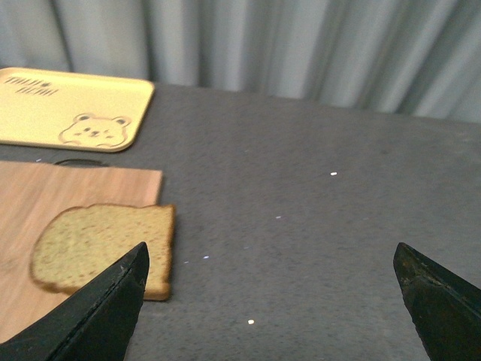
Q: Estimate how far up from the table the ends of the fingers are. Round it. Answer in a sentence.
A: The drop is 24 cm.
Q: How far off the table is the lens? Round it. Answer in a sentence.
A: The camera is at 32 cm.
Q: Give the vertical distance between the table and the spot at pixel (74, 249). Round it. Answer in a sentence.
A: Its height is 3 cm.
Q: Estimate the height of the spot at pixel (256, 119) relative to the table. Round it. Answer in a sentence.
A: Its height is 0 cm.
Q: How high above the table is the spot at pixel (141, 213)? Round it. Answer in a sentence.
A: It's 3 cm up.
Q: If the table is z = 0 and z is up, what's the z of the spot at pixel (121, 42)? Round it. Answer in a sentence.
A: It's 8 cm up.
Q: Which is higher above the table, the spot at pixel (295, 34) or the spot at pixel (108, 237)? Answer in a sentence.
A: The spot at pixel (295, 34) is higher.
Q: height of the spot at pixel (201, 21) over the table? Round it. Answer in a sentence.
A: It's 13 cm up.
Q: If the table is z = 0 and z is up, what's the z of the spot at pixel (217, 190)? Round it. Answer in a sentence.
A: It's 0 cm up.
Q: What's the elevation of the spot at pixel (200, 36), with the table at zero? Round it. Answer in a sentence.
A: Its height is 10 cm.
